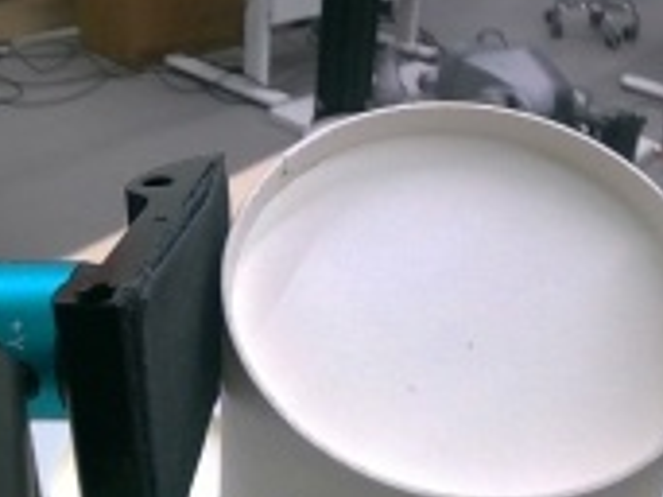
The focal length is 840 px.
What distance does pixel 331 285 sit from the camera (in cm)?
9.2

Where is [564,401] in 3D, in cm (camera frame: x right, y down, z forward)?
(2.3, 1.5, 8.3)

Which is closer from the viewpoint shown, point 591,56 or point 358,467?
point 358,467

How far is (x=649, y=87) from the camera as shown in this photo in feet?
8.775

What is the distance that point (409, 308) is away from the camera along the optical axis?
3.54 inches

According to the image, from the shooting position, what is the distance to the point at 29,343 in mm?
83

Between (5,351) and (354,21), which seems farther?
(354,21)

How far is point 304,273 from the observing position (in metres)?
0.093

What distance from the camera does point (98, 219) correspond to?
1851 mm

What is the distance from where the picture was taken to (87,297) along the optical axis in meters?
0.076

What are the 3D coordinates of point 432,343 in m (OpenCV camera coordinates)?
(0.011, 0.010, 0.087)

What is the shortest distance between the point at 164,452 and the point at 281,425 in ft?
0.037

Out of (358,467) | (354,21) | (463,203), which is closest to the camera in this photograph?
(358,467)

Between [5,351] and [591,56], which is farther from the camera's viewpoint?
[591,56]

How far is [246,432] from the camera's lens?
0.289 ft

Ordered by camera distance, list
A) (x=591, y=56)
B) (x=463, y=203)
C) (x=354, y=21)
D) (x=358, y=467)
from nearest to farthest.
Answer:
(x=358, y=467) → (x=463, y=203) → (x=354, y=21) → (x=591, y=56)

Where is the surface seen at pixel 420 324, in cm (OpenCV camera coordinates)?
(1.0, 0.8, 8.9)

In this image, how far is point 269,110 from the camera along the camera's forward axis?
2.413 meters

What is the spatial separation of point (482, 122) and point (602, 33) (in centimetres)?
345.7

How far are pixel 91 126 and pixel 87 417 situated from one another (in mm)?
2290

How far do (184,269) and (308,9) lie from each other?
2.489m

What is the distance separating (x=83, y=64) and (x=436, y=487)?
9.003 feet

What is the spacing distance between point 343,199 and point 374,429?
0.030 m
